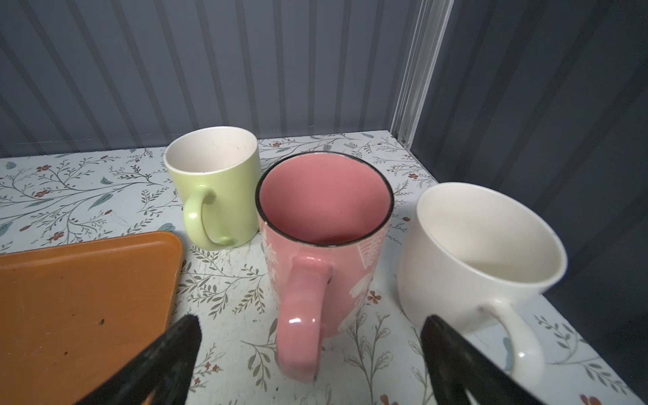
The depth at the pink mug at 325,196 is 0.198 m.
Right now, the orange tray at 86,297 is 0.237 m from the gripper tips.
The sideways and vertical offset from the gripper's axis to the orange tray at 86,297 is 0.208 m to the left and 0.078 m down.
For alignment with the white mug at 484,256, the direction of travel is right.
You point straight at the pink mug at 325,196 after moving 0.008 m to the right and 0.002 m up.
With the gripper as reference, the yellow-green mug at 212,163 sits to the left.
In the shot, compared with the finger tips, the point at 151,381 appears lower.
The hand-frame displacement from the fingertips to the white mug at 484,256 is 0.139 m to the right, 0.035 m down and 0.085 m forward.
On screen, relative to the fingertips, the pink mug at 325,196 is higher.
